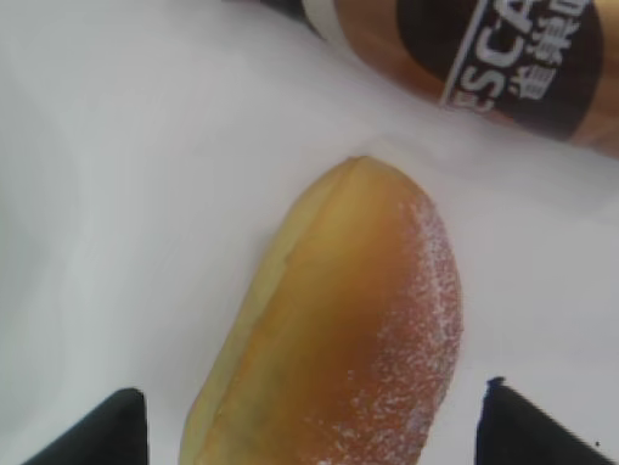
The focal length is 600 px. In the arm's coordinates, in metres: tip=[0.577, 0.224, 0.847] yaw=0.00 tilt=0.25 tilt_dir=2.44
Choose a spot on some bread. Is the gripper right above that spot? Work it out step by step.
Bread: pixel (330, 367)
Going straight down, the gripper lands at: (326, 388)
Gap right in the picture ≈ 0.001 m
Gap up in the picture ≈ 0.006 m
Picture right, in the arm's axes = (cos(yaw), sin(yaw)) = (cos(0.00), sin(0.00)) = (1.000, 0.000)
Picture up, in the arm's axes = (-sin(yaw), cos(yaw)) = (0.000, 1.000)
Move = gap right · picture right + gap up · picture up = 0.001 · (1.000, 0.000) + 0.006 · (0.000, 1.000) = (0.001, 0.006) m
New position = tip + move = (0.577, 0.224) + (0.001, 0.006) = (0.578, 0.230) m
Distance to move = √(0.001² + 0.006²) = 0.006 m
Lined up (within 0.02 m)? 0.006 < 0.02, so yes
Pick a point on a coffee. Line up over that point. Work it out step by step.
Coffee: pixel (518, 62)
Going straight down, the gripper lands at: (326, 388)
Gap right in the picture ≈ 0.039 m
Gap up in the picture ≈ 0.074 m
Picture right, in the arm's axes = (cos(yaw), sin(yaw)) = (cos(0.00), sin(0.00)) = (1.000, 0.000)
Picture up, in the arm's axes = (-sin(yaw), cos(yaw)) = (0.000, 1.000)
Move = gap right · picture right + gap up · picture up = 0.039 · (1.000, 0.000) + 0.074 · (0.000, 1.000) = (0.039, 0.074) m
New position = tip + move = (0.577, 0.224) + (0.039, 0.074) = (0.616, 0.298) m
Distance to move = √(0.039² + 0.074²) = 0.084 m
Lined up before moving (within 0.02 m)? 0.084 ≥ 0.02, so no
